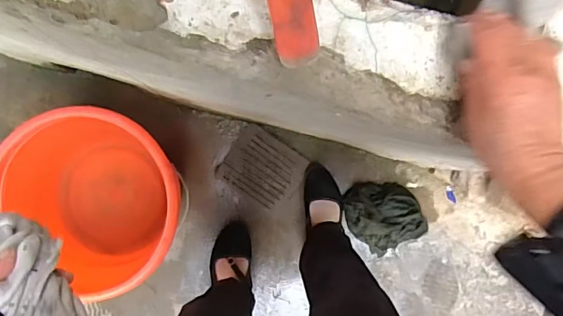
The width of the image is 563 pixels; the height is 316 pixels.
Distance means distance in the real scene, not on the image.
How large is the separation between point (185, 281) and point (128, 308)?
14.9 centimetres

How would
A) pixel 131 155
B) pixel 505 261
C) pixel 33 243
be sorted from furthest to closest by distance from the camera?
pixel 131 155 → pixel 33 243 → pixel 505 261

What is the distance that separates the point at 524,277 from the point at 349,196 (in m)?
0.736

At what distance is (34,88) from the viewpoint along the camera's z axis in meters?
1.124

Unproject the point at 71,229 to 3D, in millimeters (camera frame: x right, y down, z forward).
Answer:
(-449, 152, 984)

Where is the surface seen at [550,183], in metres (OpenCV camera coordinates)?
(0.180, 0.017, 0.320)

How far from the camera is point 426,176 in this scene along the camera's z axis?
1.110m

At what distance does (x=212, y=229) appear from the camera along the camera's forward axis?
1.093 meters

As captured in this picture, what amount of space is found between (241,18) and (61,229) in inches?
30.53

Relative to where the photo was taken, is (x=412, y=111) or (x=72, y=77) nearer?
(x=412, y=111)

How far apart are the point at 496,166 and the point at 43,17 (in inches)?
14.98

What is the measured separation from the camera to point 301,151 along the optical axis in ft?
3.601

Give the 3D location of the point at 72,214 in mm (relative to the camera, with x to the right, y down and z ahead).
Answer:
(-448, 121, 989)

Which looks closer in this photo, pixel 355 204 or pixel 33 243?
pixel 33 243

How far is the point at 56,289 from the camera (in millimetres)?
386

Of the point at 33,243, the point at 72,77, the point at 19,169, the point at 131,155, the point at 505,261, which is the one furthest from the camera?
the point at 72,77

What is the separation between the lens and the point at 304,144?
3.609 ft

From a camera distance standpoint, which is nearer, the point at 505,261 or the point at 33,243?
the point at 505,261

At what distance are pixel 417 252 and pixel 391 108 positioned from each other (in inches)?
31.22

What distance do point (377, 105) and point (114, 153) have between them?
0.736m

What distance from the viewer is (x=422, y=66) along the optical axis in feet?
1.325

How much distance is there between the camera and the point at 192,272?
3.544 feet

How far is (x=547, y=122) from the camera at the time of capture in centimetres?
32.6
